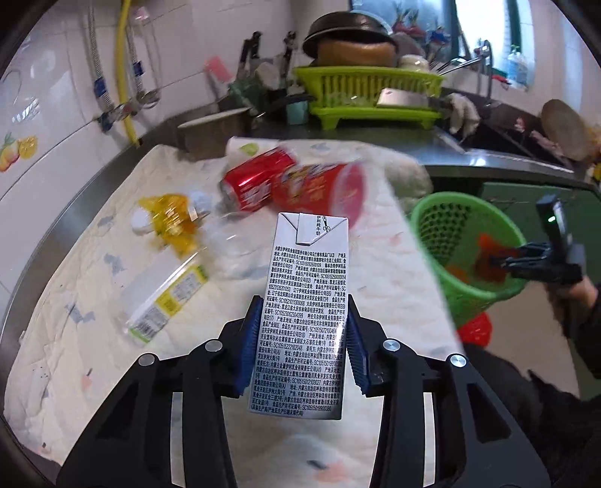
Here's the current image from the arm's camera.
What depth would a depth sensor at the camera report for the red cup near x=326, y=187? Answer: About 227mm from the camera.
What's the range from the camera to the green basket near x=432, y=213? Answer: The depth is 439mm.
What's the camera's distance to the milk carton near x=305, y=311? Answer: Its depth is about 104mm.
Does the camera see point x=326, y=219 from a shorter distance than the yellow wrapper near x=171, y=222? Answer yes or no. Answer: yes
What's the spatial distance between point x=387, y=414 and point x=224, y=351? Answer: approx 60mm
